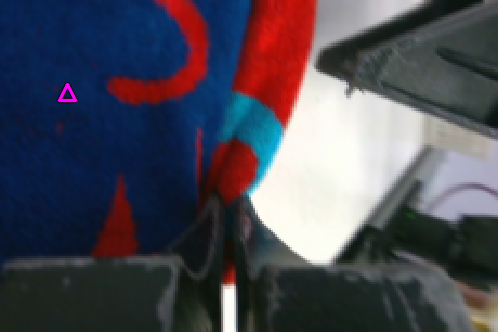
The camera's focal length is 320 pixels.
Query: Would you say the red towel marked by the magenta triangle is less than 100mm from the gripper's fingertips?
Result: yes
